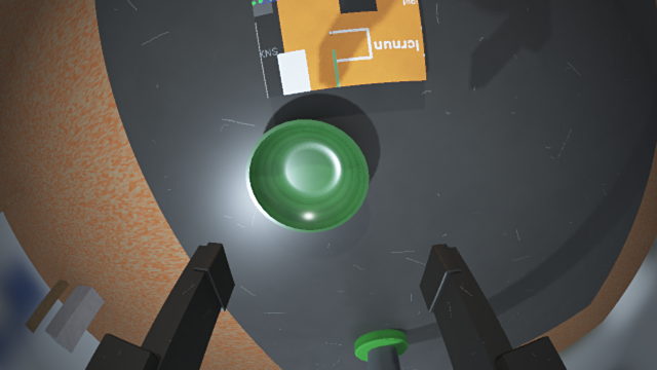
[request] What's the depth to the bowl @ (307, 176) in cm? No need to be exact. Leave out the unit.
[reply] 22
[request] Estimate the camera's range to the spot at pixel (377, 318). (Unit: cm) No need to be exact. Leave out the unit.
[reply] 32
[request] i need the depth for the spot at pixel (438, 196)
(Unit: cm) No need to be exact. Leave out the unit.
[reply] 23
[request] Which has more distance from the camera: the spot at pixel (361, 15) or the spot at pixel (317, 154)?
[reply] spot at pixel (317, 154)
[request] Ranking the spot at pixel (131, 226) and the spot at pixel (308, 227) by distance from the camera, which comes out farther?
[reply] spot at pixel (131, 226)
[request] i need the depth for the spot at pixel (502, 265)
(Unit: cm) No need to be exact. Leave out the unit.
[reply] 28
